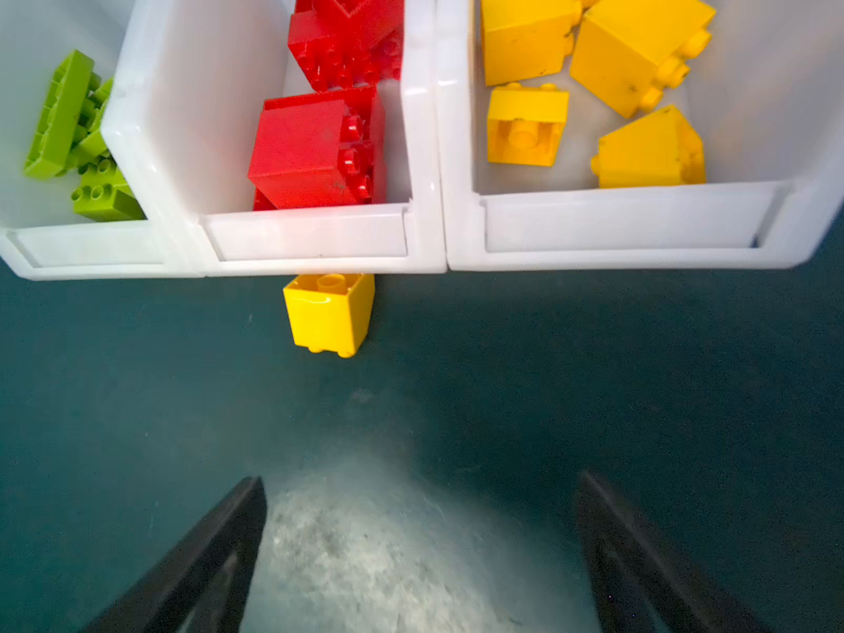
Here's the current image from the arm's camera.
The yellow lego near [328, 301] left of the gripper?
Yes
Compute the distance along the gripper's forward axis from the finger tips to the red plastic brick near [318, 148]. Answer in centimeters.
Approximately 8.9 centimeters
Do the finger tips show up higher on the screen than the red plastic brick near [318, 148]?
No
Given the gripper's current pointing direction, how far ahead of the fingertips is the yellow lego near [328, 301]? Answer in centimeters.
Approximately 7.7 centimeters
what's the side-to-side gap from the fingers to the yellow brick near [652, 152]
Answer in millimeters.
Right by 99 millimeters
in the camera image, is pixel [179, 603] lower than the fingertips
Yes
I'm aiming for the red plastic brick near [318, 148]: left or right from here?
Left
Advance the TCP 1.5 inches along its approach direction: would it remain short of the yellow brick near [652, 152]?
Yes
